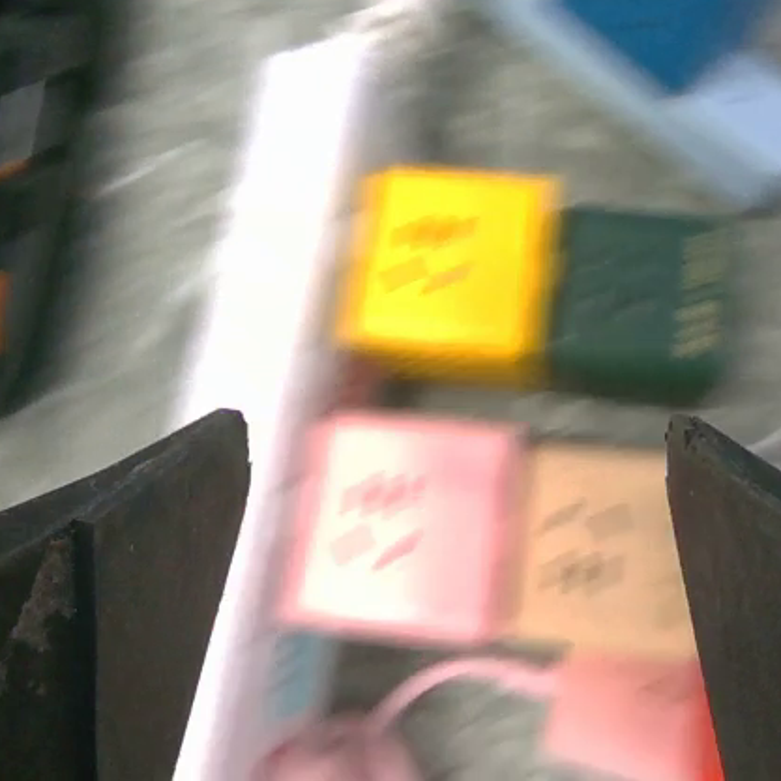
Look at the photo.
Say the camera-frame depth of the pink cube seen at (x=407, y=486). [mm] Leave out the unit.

233

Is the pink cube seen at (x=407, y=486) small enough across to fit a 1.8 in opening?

No.

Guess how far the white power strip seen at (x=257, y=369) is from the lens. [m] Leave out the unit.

0.235

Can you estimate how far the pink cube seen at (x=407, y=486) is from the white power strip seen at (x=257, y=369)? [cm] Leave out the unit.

5.5

